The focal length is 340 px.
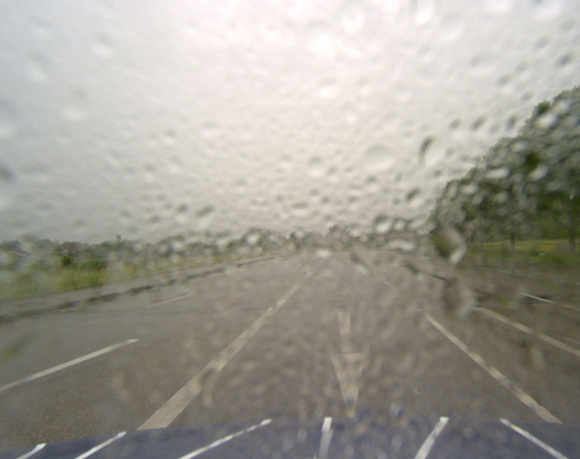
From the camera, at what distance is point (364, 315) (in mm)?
7649

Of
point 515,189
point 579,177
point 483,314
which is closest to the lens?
point 483,314

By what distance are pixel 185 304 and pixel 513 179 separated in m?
25.1

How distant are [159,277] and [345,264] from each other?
1242 cm

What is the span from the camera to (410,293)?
34.0ft

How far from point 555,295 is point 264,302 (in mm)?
8351

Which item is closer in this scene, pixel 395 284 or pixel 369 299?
pixel 369 299

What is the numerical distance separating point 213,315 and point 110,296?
262 inches

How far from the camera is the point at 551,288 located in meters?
10.2

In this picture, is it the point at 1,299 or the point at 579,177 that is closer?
the point at 1,299

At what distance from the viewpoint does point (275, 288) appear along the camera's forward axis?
44.4 ft

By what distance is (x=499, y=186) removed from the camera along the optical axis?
26.0m

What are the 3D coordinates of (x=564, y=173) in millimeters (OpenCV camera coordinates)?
(18389, -3739, 21158)

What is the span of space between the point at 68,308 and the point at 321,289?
8167 mm

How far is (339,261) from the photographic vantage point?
29298 mm

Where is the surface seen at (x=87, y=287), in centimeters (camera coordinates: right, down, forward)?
(-819, 244, 1516)

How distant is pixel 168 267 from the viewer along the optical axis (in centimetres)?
2215

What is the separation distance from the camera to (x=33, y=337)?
26.2ft

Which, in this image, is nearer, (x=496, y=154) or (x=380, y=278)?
(x=380, y=278)

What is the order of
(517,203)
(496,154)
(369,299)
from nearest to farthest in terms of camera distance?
(369,299), (517,203), (496,154)

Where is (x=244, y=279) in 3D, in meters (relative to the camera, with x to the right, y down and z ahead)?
(-2.22, 2.60, 18.08)

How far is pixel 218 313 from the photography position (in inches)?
356

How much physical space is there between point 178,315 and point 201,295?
3.76m
